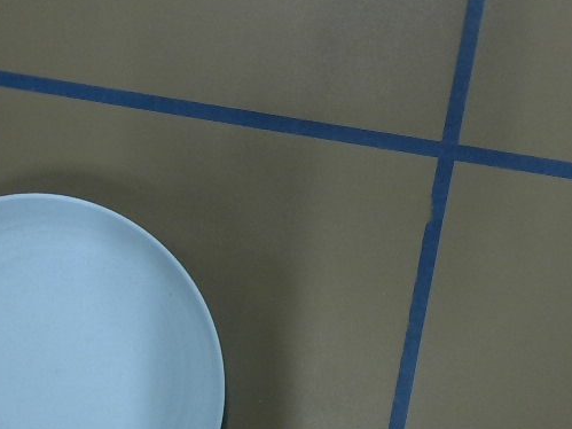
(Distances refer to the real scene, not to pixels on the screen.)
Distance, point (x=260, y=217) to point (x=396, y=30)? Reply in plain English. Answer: Somewhere around 14.2 cm.
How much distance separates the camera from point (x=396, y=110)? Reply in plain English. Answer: Estimated at 32.8 cm.
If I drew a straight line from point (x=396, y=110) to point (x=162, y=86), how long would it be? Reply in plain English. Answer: About 14.8 cm apart.
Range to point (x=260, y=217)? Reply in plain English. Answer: 33.5 cm.
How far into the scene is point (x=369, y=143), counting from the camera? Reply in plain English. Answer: Maybe 32.9 cm.
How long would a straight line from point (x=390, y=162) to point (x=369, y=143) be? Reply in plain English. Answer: Approximately 1.7 cm.
